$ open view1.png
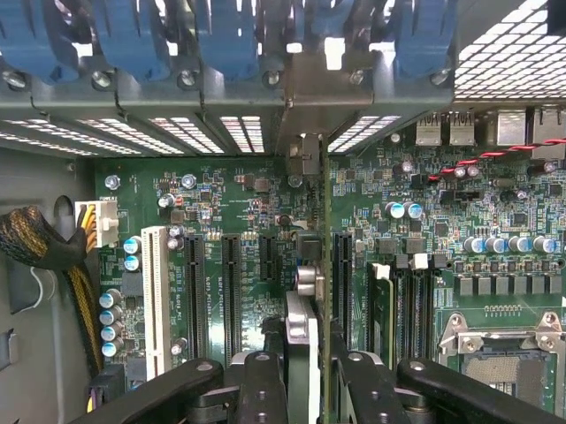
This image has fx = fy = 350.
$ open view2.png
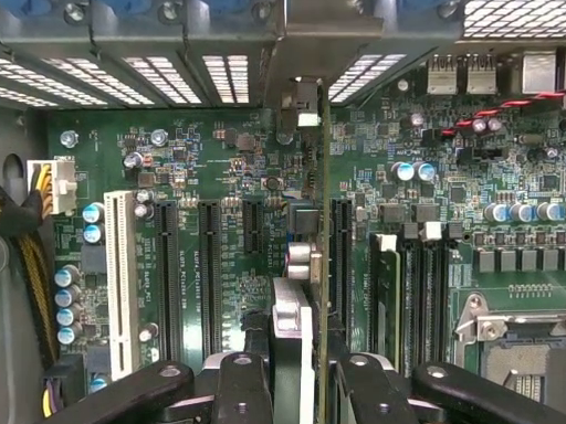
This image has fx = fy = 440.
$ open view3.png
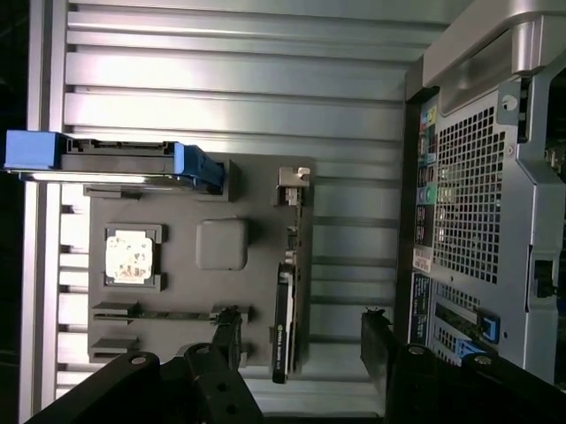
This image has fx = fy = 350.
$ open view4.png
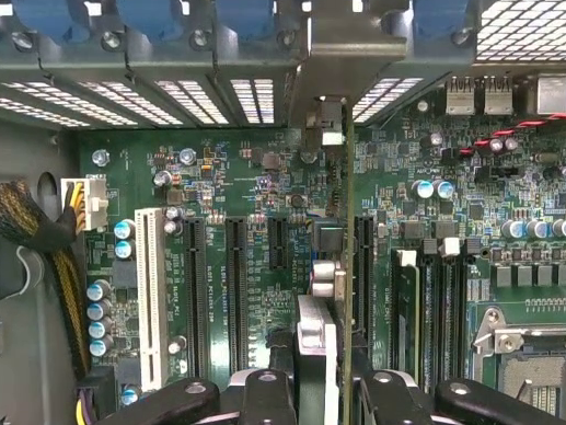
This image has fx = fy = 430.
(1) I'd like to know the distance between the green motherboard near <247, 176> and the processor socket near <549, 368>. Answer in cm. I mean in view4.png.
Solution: As the crow flies, the green motherboard near <247, 176> to the processor socket near <549, 368> is 18.2 cm.
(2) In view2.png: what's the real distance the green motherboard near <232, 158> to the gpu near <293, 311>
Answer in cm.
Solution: Taking depth into account, the green motherboard near <232, 158> and the gpu near <293, 311> are 9.0 cm apart.
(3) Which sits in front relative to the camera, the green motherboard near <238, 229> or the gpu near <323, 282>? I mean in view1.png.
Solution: Between the gpu near <323, 282> and the green motherboard near <238, 229>, the nearer to the camera turns out to be the gpu.
